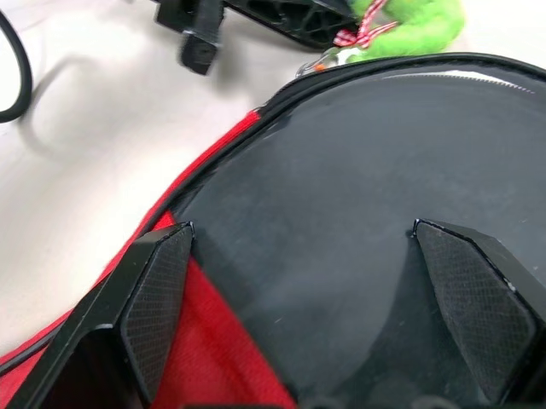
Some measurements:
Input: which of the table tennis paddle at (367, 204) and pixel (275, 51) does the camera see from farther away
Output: Pixel (275, 51).
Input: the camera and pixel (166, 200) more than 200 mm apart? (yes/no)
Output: No.
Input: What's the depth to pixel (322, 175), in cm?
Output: 11.5 cm.
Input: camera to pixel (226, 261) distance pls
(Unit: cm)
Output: 10.1 cm.
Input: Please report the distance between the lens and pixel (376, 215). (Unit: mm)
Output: 109 mm.
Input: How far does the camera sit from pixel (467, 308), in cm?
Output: 7.5 cm.
